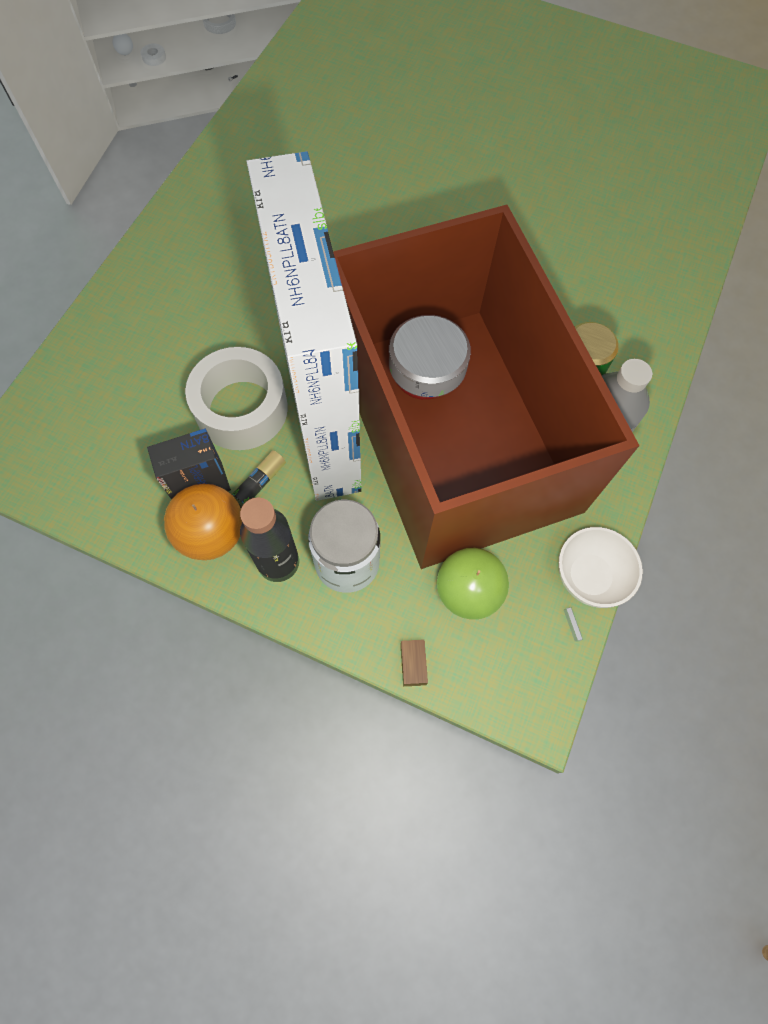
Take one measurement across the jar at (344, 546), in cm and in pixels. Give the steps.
True span ≈ 6.7 cm
Edges: (309, 546), (379, 546)
Span in the image = 379 - 309 = 70 px
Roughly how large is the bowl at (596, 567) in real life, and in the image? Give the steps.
True span ≈ 8.6 cm
Edges: (558, 567), (641, 567)
Span in the image = 641 - 558 = 83 px
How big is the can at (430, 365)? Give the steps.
True span ≈ 8.8 cm
Edges: (430, 315), (430, 396)
Span in the image = 396 - 315 = 81 px
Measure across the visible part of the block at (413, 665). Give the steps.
True span ≈ 4.5 cm
Edges: (412, 640), (415, 685)
Span in the image = √((415 - 412)² + (685 - 640)²) = 45 px
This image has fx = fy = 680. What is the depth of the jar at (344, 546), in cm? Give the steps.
Distance = focal length × true span / span in the image = 680 × 6.7 / 70 = 65.1 cm
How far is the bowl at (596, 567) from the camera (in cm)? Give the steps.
Distance = focal length × true span / span in the image = 680 × 8.6 / 83 = 70.5 cm
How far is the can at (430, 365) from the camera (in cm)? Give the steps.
Distance = focal length × true span / span in the image = 680 × 8.8 / 81 = 73.9 cm
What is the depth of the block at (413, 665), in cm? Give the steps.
Distance = focal length × true span / span in the image = 680 × 4.5 / 45 = 68.0 cm
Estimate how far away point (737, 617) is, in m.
1.613
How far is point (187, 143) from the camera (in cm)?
212.4
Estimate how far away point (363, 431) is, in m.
0.808
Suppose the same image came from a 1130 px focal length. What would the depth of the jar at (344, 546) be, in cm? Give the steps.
Distance = focal length × true span / span in the image = 1130 × 6.7 / 70 = 108.2 cm
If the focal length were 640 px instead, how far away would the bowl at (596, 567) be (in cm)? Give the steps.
Distance = focal length × true span / span in the image = 640 × 8.6 / 83 = 66.3 cm
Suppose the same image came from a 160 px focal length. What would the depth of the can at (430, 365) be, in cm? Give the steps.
Distance = focal length × true span / span in the image = 160 × 8.8 / 81 = 17.4 cm
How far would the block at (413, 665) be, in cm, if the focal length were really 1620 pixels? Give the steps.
Distance = focal length × true span / span in the image = 1620 × 4.5 / 45 = 162.0 cm
